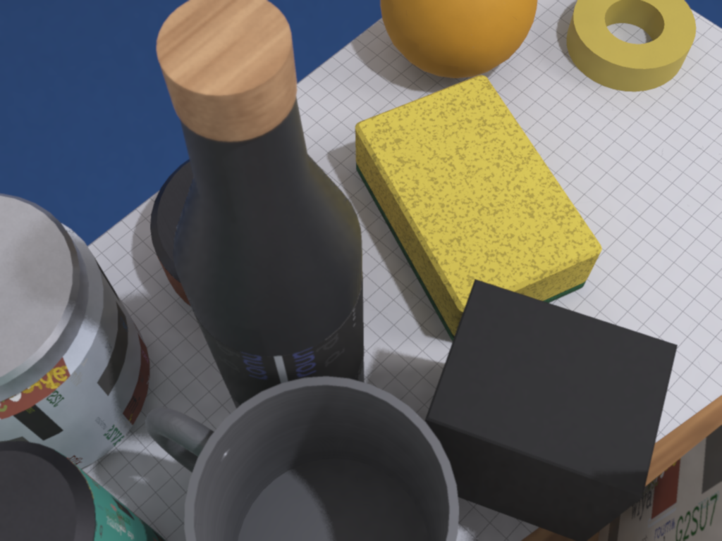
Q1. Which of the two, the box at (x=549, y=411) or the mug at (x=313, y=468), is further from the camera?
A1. the mug

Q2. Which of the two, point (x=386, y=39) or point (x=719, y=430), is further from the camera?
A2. point (x=386, y=39)

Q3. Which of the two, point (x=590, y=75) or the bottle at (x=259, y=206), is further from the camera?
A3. point (x=590, y=75)

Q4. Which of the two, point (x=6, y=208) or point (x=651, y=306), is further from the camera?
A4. point (x=651, y=306)

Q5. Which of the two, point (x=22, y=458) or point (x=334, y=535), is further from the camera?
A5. point (x=334, y=535)

